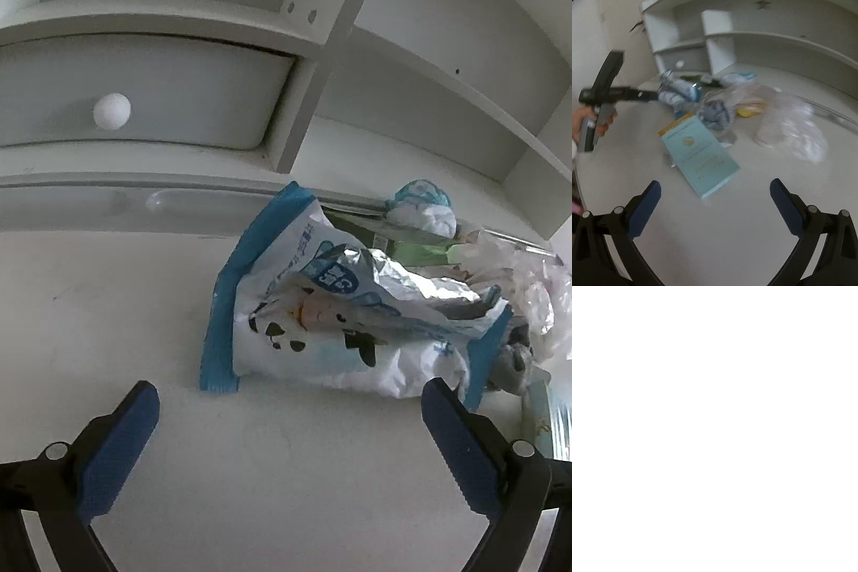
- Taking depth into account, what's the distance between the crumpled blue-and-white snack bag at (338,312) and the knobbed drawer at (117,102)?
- 188mm
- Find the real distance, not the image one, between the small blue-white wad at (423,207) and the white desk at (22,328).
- 253mm
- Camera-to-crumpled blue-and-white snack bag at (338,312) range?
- 125mm
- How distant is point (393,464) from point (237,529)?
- 78mm
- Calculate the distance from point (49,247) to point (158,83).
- 124mm
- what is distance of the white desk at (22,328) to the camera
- 110mm
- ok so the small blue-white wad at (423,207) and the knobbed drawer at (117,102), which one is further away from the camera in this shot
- The small blue-white wad
